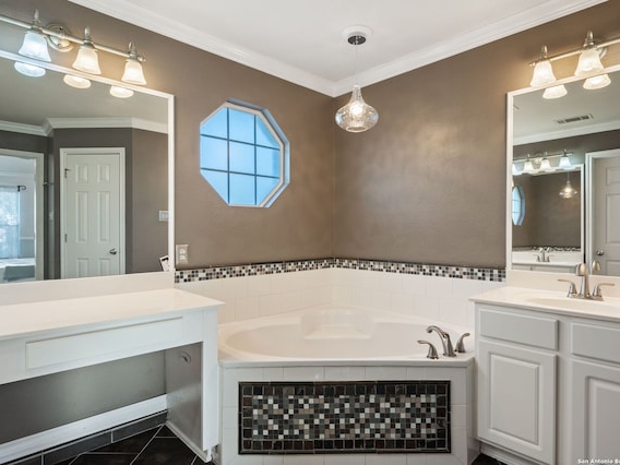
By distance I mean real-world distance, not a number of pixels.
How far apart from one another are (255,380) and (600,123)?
7.75 feet

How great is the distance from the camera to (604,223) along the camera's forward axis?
203 centimetres

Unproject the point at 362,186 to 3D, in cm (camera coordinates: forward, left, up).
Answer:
(322, -46, 40)

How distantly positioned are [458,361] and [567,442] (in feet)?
1.82

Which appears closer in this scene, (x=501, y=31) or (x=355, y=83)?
(x=501, y=31)

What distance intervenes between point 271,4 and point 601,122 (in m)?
2.00

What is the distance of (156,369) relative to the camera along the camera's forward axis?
2406mm

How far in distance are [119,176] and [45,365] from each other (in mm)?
1099

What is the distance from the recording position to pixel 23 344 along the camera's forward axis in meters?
1.48

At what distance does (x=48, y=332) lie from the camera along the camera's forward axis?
4.99 ft

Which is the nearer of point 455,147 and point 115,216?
point 115,216

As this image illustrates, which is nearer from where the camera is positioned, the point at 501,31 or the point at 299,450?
the point at 299,450

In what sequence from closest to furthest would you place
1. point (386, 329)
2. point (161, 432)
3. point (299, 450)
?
1. point (299, 450)
2. point (161, 432)
3. point (386, 329)

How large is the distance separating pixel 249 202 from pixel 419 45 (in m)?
1.71

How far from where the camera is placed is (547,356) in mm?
1734

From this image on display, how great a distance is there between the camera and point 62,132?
80.9 inches

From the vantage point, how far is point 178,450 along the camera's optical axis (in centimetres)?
213

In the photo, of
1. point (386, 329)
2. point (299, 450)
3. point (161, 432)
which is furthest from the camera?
point (386, 329)

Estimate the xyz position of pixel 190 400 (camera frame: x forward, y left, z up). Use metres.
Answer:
(2.11, 0.66, -0.93)

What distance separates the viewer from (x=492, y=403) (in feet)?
6.29

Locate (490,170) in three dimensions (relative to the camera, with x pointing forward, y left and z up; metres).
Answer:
(2.45, -1.21, 0.41)

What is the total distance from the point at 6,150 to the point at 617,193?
3.20 m

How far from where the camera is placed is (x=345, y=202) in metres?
3.36
